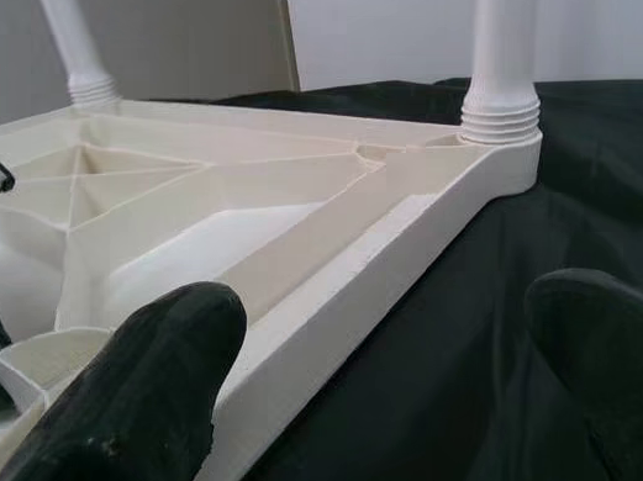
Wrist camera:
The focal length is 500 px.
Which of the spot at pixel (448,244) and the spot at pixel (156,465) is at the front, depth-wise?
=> spot at pixel (156,465)
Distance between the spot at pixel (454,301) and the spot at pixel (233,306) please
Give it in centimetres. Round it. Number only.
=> 15
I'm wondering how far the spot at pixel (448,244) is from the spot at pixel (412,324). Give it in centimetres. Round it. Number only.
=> 7
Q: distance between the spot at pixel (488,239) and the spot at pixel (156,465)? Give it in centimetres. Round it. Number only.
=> 24
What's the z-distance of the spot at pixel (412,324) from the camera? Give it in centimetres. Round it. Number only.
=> 21
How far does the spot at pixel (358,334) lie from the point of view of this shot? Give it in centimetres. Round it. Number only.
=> 19
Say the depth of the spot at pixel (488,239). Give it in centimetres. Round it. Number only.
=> 27
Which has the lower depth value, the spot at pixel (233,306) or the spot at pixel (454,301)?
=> spot at pixel (233,306)
